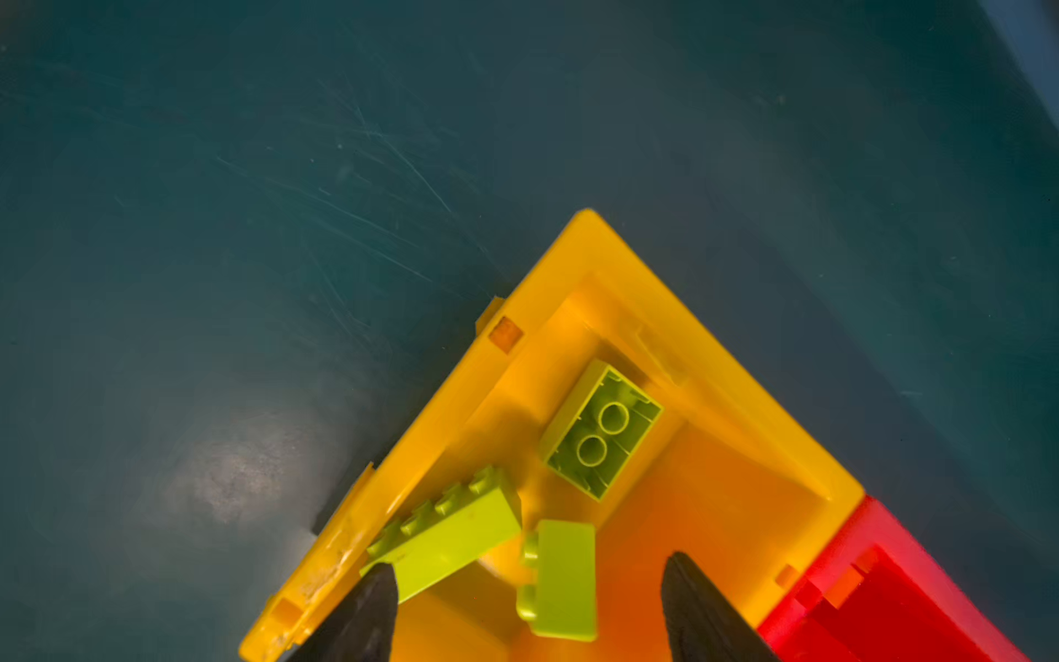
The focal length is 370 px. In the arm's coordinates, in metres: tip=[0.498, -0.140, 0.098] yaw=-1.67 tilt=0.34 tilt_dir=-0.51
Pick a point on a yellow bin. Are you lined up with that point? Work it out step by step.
Yellow bin: at (578, 252)
Spot straight below the gripper: (502, 474)
Error right in the picture ≈ 0.016 m
Error up in the picture ≈ 0.074 m
Picture right, in the arm's axes = (cos(yaw), sin(yaw)) = (cos(-1.67), sin(-1.67)) = (-0.099, -0.995)
Picture up, in the arm's axes = (-sin(yaw), cos(yaw)) = (0.995, -0.099)
Move = error right × picture right + error up × picture up = 0.016 × (-0.099, -0.995) + 0.074 × (0.995, -0.099) = (0.072, -0.023) m
Goal = tip + move = (0.498, -0.140) + (0.072, -0.023) = (0.570, -0.163) m
Distance to move = √(0.072² + (-0.023)²) = 0.076 m
Lined up (within 0.02 m)? 0.076 ≥ 0.02, so no
